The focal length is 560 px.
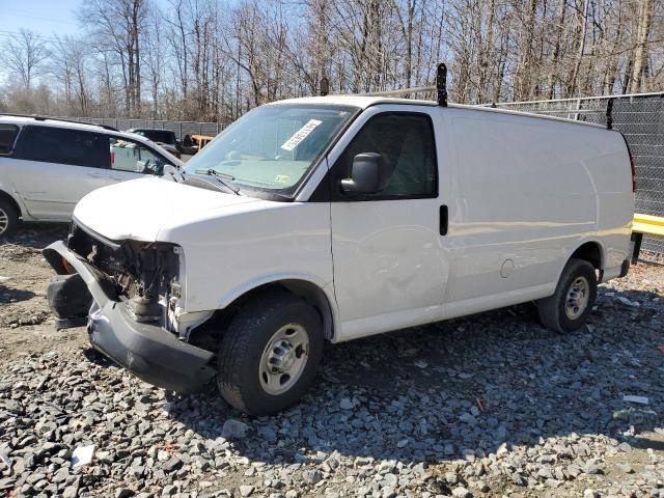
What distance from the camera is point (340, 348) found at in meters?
5.03

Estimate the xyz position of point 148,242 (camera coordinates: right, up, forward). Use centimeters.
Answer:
(-108, 4, 326)

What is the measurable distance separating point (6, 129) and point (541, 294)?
816cm

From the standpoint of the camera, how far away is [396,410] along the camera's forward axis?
13.2 feet

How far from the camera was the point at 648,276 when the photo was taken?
351 inches

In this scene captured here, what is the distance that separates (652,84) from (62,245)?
672 inches

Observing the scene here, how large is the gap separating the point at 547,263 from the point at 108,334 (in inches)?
162

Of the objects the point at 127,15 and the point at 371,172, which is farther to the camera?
the point at 127,15

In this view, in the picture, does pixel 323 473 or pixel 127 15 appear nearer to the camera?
pixel 323 473

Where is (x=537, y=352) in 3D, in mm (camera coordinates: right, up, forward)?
(2031, -1018, 5480)

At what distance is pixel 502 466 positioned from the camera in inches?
138

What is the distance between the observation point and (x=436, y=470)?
3.41 meters

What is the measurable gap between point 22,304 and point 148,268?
3.17 meters

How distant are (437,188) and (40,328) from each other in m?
3.81

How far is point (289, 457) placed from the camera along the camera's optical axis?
3.41m

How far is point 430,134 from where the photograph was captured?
4.43 metres

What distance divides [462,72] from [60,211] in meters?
12.8

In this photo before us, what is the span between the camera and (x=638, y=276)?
891 centimetres

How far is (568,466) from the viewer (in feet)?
11.8

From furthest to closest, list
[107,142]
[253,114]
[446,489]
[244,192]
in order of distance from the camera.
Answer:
[107,142] > [253,114] > [244,192] > [446,489]

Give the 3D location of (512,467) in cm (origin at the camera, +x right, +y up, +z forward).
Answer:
(114, -138, 351)

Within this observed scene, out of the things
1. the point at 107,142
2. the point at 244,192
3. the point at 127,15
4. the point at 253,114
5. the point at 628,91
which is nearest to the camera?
the point at 244,192

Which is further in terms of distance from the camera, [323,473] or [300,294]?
[300,294]
